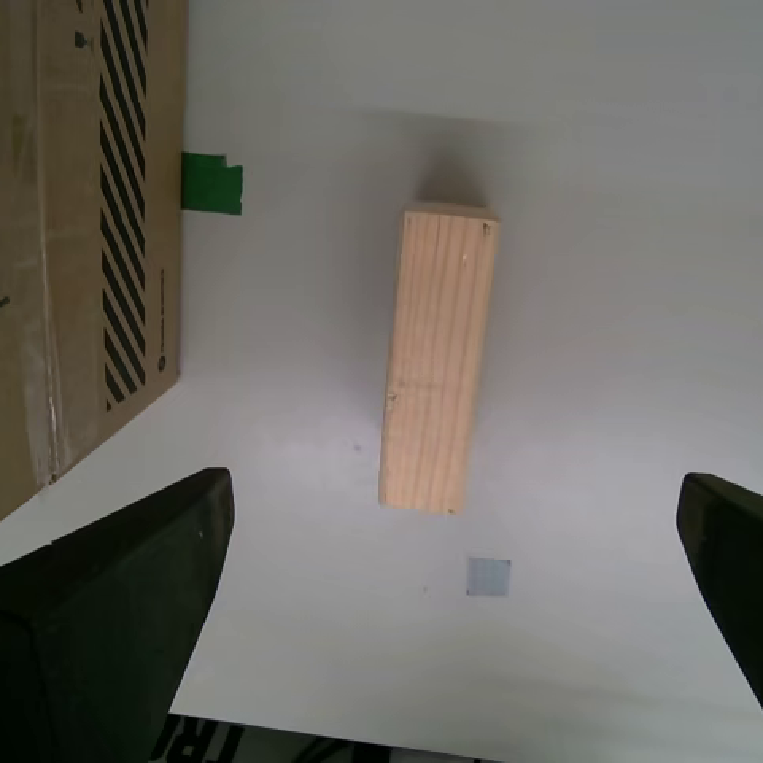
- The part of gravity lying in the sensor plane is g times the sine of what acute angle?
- 20°.
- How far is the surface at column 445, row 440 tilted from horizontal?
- 0°.
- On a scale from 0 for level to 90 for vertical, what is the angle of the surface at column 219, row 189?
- 3°.
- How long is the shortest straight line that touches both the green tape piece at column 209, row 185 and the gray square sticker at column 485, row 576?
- 22.0 centimetres.
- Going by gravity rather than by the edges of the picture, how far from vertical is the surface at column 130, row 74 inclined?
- 0°.
